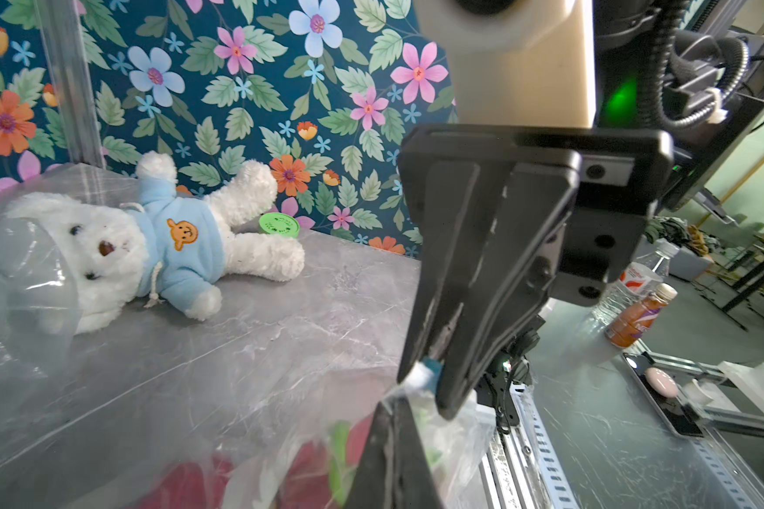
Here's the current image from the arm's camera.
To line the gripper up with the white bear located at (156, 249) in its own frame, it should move 29.3 centimetres left and 7.4 centimetres down.
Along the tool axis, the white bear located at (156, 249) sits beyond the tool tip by 25.6 centimetres.
